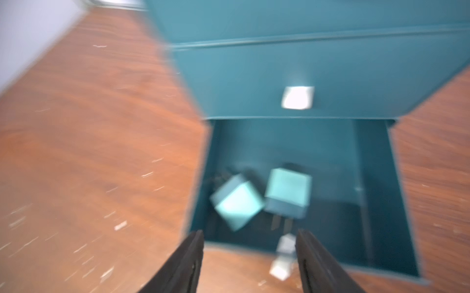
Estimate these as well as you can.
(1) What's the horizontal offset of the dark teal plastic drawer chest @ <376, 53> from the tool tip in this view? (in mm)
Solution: 81 millimeters to the right
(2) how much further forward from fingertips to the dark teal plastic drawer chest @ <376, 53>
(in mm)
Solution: 51 millimeters
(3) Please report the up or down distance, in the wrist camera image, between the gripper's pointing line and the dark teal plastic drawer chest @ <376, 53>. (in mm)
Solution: 91 millimeters up
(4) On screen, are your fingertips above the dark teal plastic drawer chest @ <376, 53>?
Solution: no
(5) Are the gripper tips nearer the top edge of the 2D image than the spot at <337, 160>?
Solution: no
